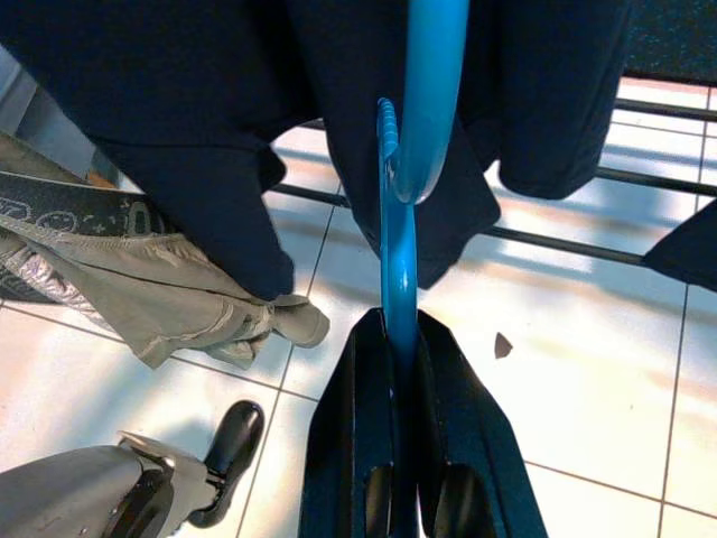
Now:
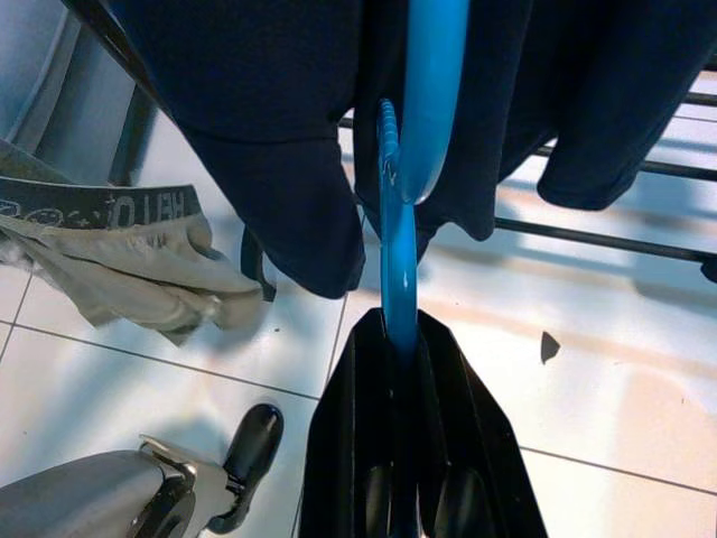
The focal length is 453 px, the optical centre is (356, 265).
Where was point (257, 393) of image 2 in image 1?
[238, 391]
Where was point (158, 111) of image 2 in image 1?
hidden
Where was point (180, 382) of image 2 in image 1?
[171, 381]
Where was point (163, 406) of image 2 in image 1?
[153, 403]
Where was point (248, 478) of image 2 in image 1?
[228, 472]
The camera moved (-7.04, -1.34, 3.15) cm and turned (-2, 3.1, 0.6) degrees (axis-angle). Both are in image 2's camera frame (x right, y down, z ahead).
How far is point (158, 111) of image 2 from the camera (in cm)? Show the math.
In image 1: hidden, so can't triangulate
Estimated depth ≈ 81.4 cm
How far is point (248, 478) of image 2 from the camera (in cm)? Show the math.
In image 1: (228, 472)
Lens distortion: small
Corrected for the turn = (228, 472) rotated by (2, -3.1, -0.6) degrees = (205, 458)
Shift in x = 205 − 248 = -43 px
Pixels from centre = 205 − 356 = -151 px
Depth = (focal length × move right − pixels from centre × move ahead) ÷ shift = (453 × (-7.04) − (-151) × 3.15) ÷ (-43) = (-3189.12 − (-475.65)) ÷ (-43) = -2713.47 ÷ (-43) = 63.1 cm
